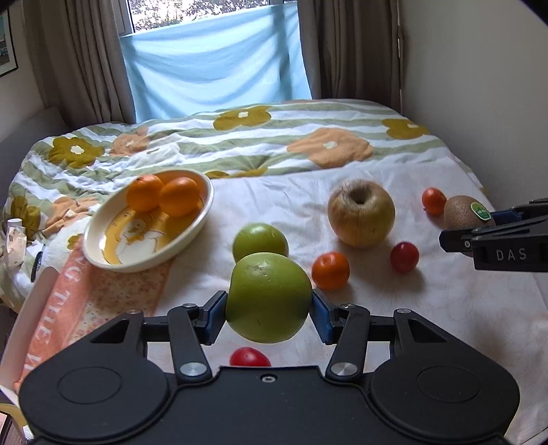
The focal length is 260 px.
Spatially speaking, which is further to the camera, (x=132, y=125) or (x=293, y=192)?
(x=132, y=125)

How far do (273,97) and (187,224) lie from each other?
142.0cm

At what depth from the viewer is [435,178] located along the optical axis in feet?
1.120

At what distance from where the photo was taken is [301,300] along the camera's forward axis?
0.125 metres

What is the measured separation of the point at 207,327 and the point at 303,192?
0.274 metres

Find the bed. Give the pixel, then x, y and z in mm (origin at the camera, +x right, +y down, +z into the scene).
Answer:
(445, 308), at (175, 70, 201)

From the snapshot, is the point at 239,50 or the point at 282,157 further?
the point at 239,50

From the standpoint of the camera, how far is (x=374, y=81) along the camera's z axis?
1189 mm

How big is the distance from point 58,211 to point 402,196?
1.092 metres

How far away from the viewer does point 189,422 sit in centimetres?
4.3

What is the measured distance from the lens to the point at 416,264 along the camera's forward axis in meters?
0.231

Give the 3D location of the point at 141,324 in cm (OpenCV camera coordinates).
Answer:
(-4.9, 3.3, 8.5)

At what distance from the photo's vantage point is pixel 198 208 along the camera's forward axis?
331 mm

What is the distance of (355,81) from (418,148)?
78.3cm

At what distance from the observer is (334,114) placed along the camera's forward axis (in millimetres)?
1006

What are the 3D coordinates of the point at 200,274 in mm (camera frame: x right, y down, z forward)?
(-74, 39, 270)

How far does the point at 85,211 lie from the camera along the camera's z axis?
29.61 inches

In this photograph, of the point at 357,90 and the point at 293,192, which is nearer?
the point at 293,192
